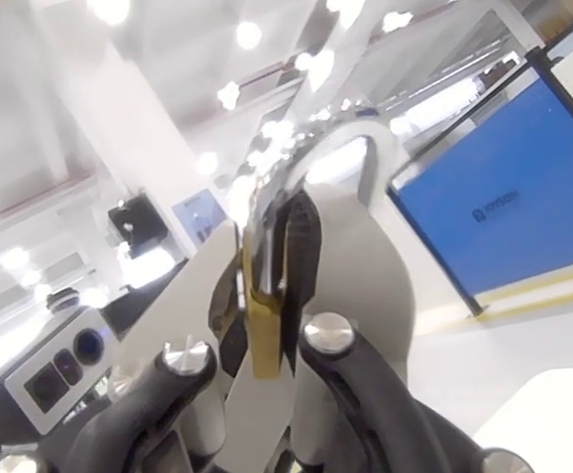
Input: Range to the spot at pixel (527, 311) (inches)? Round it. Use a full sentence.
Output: The estimated depth of the spot at pixel (527, 311) from the camera is 115 inches.
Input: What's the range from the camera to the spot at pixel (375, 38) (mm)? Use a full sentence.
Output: The spot at pixel (375, 38) appears at a camera distance of 5243 millimetres.
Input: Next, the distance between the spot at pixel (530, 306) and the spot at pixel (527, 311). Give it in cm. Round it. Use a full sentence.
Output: The direct distance between the spot at pixel (530, 306) and the spot at pixel (527, 311) works out to 7 centimetres.
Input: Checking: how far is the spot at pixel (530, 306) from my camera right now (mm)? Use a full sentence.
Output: From the lens, the spot at pixel (530, 306) is about 2964 millimetres away.
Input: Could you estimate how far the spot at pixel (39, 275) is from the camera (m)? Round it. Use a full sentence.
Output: The distance between the lens and the spot at pixel (39, 275) is 5.58 metres.
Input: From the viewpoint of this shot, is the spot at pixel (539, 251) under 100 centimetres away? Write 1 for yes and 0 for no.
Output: 0
